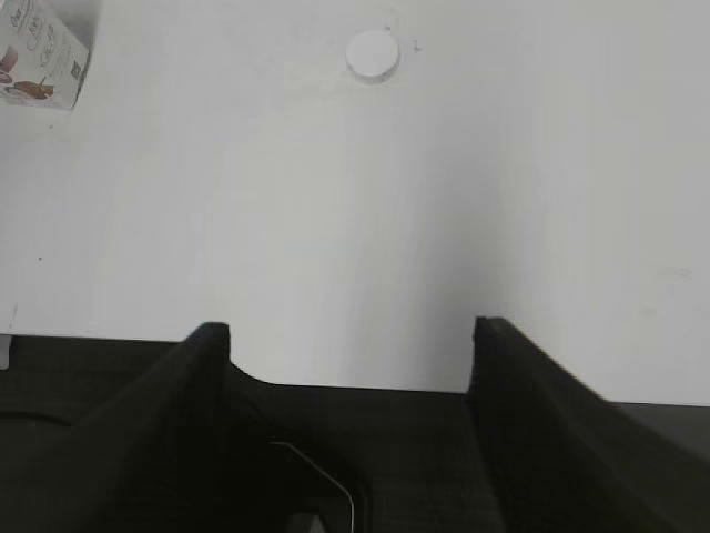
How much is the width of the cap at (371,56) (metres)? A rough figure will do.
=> Approx. 0.04 m.
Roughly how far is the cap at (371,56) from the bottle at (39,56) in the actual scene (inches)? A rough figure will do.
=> Approx. 9 in.
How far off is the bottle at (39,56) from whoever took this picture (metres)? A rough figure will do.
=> Approx. 0.37 m.
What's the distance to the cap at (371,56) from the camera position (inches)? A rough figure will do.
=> Approx. 16 in.
